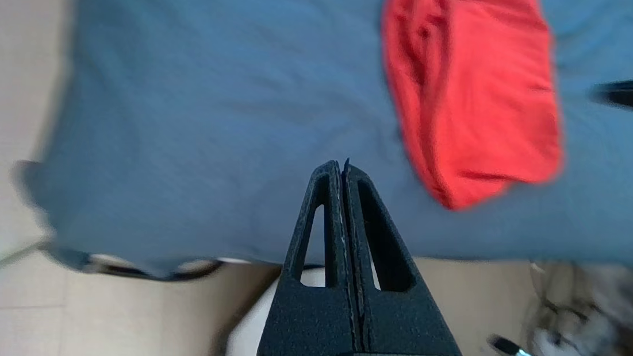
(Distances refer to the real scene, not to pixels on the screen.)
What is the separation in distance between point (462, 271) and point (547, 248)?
0.618 m

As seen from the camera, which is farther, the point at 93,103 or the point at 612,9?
the point at 612,9

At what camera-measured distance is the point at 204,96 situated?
13.50 inches

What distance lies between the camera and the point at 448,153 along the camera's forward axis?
1.376 ft

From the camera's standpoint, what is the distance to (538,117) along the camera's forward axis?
48.2 centimetres

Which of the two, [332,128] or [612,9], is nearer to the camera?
[332,128]

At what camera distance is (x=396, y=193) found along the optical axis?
16.67 inches

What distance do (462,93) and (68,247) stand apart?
0.427 meters

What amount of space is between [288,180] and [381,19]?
0.715 feet

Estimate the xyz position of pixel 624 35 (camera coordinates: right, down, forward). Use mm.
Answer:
(494, -229, 620)

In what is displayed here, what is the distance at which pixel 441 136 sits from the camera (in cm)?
41.1

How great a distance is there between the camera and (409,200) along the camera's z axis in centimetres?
43.1

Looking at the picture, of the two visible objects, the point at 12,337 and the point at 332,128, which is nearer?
the point at 332,128

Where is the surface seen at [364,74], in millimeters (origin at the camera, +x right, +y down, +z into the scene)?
(51, -112, 413)

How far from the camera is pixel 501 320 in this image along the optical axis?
3.770 feet

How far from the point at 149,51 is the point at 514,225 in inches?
18.77

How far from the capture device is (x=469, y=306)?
1115mm

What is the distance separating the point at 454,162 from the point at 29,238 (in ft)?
2.496

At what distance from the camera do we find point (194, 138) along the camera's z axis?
340mm

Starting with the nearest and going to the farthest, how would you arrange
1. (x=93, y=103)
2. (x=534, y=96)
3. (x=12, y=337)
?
(x=93, y=103)
(x=534, y=96)
(x=12, y=337)

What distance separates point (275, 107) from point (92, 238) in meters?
0.209

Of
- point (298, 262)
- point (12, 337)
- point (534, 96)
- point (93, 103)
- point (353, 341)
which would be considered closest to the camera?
point (353, 341)

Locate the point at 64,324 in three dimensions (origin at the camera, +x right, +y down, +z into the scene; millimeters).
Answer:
(-528, 307, 757)
